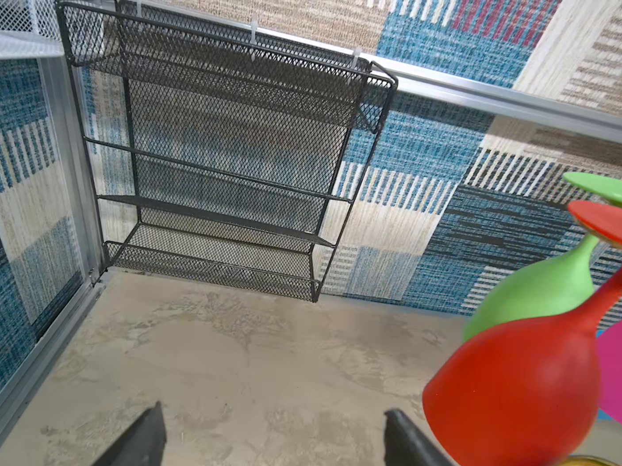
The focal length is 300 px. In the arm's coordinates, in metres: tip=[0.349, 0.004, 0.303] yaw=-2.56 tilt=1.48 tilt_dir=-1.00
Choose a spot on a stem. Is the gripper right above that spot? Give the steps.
Stem: at (607, 295)
Spot straight below the gripper: below the image
Gap right in the image ≈ 0.182 m
Gap up in the image ≈ 0.073 m
Image right, in the arm's axes = (cos(yaw), sin(yaw)) = (cos(-2.56), sin(-2.56)) = (-0.836, -0.549)
Image up, in the arm's axes = (-sin(yaw), cos(yaw)) = (0.549, -0.836)
Move = gap right · image right + gap up · image up = 0.182 · (-0.836, -0.549) + 0.073 · (0.549, -0.836) = (-0.112, -0.161) m
New position = tip + move = (0.349, 0.004) + (-0.112, -0.161) = (0.237, -0.157) m
Length of the move = √((-0.112)² + (-0.161)²) = 0.196 m
Lined up (within 0.02 m)? 0.196 ≥ 0.02, so no
